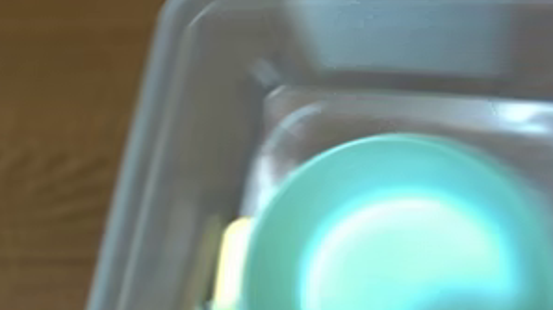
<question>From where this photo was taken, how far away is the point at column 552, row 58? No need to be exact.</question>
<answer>26cm</answer>
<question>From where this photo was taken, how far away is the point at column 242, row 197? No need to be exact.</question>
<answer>33cm</answer>
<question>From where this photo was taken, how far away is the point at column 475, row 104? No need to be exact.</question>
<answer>30cm</answer>
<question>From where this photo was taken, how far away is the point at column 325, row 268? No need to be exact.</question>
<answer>28cm</answer>
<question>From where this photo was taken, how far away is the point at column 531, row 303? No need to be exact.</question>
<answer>23cm</answer>
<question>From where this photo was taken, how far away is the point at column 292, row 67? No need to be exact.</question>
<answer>33cm</answer>
